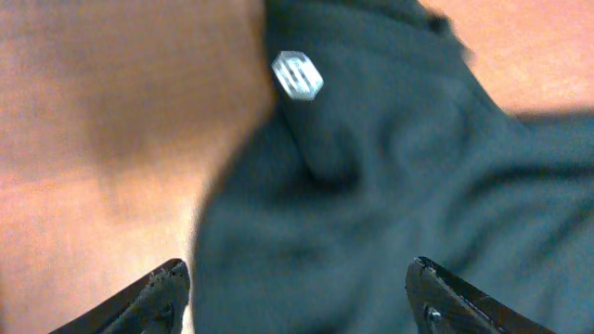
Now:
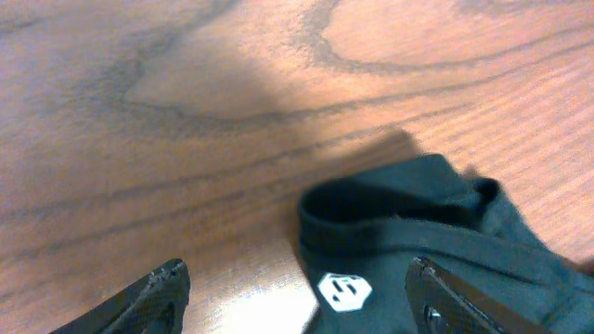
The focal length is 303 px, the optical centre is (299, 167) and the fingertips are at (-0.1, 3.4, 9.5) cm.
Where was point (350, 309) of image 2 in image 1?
[303, 99]
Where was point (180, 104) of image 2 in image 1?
out of view
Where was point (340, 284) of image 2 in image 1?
[293, 70]
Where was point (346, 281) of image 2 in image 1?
[297, 65]
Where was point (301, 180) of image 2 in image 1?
out of view
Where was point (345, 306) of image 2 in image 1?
[299, 96]
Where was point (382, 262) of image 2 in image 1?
[335, 50]
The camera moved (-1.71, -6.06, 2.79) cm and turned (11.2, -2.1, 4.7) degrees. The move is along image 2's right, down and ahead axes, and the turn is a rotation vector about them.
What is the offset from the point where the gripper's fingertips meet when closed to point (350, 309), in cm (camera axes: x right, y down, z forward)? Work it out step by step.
In image 1: (303, 99)
Lens distortion: small
With the camera's turn undone = (303, 99) rotated by (-11.2, 2.1, -4.7) degrees = (311, 159)
Disparity in y = 159 - 309 = -150 px
Pixels from centre = 159 - 167 = -8 px
Depth = (focal length * move down - pixels from centre * move ahead) / disparity = (303 * (-6.06) - (-8) * 2.79) / (-150) = (-1836.18 - (-22.32)) / (-150) = -1813.86 / (-150) = 12.1 cm
Right of the camera = (x - centre x) * depth / focal length = (350 - 299) * 12.1 / 303 = 2.0 cm
Down from the camera = (y - centre y) * depth / focal length = (309 - 167) * 12.1 / 303 = 5.7 cm
From the fingertips = (right, down, depth) - fingertips = (2.0, 5.7, 12.1) - (-0.1, 3.4, 9.5) = (2.1, 2.3, 2.6) cm
Is that point where the fingertips would close? no
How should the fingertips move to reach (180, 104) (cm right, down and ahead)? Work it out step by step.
In image 1: out of view, so can't triangulate
Depth ≈ 12.4 cm
Right of the camera = (x - centre x) * depth / focal length = (180 - 299) * 12.4 / 303 = -4.9 cm
Down from the camera = (y - centre y) * depth / focal length = (104 - 167) * 12.4 / 303 = -2.6 cm
From the fingertips = (right, down, depth) - fingertips = (-4.9, -2.6, 12.4) - (-0.1, 3.4, 9.5) = (-4.8, -6.0, 2.9) cm
Is that point where the fingertips would close? no
